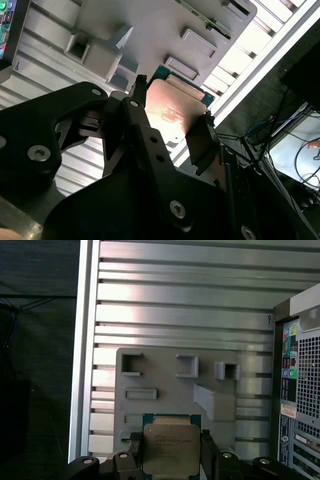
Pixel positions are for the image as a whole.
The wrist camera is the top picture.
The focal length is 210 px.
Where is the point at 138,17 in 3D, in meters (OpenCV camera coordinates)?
(-0.032, -0.148, 0.302)

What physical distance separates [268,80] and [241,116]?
0.906ft

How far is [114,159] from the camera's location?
0.10m

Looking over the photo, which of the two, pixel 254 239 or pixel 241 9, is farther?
pixel 241 9

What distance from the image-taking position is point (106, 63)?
0.20 m

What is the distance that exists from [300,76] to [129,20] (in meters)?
1.15

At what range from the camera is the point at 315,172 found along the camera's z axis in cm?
145.9

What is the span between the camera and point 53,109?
81 millimetres

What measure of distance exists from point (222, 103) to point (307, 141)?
124.4cm

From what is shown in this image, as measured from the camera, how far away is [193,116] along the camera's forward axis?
0.15 meters

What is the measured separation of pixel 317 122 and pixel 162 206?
149.3 cm

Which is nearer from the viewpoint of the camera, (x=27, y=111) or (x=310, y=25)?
(x=27, y=111)

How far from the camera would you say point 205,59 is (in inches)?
13.11

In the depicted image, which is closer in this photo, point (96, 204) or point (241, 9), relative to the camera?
point (96, 204)

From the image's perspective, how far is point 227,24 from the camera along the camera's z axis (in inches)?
12.04

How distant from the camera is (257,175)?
106mm

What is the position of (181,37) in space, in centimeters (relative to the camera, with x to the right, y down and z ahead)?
(3.2, -11.9, 30.4)
